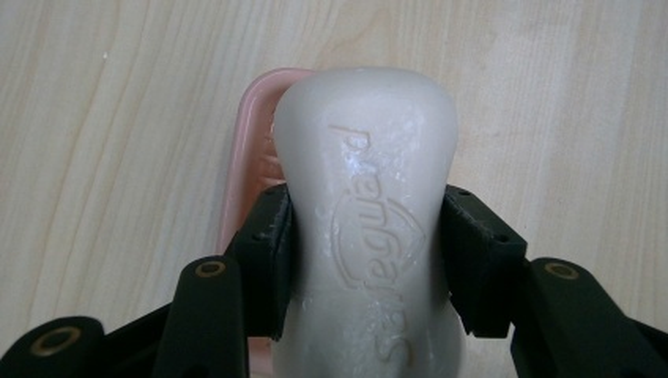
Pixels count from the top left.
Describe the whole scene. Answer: A white bar of soap with raised lettering sits between the two black fingers of a gripper. Part of a pink dish shows beneath it. The surface below is pale with a wood grain.
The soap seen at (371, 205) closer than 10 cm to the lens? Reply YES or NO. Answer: YES.
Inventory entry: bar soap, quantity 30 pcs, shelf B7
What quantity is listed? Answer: 30 pcs
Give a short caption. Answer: Gripper holding white soap
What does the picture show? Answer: A black gripper holds a white bar of soap over a pink dish on a light wood-grain surface.
